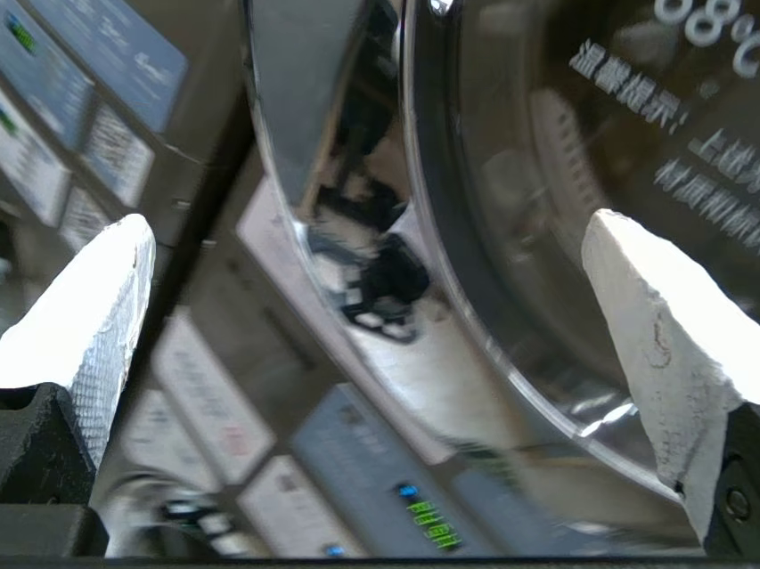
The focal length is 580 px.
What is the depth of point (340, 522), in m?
0.576
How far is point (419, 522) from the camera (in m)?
0.508
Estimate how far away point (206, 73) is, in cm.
56.9
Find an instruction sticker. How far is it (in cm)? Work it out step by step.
Position in the image: (232, 430)
Edge pixels: (165, 332), (255, 466)
Apparent span = √((255 - 165)² + (466 - 332)²) = 161 px
Actual span ≈ 19.4 cm
Depth = focal length · actual span / apparent span = 580 · 19.4 / 161 = 69.9 cm
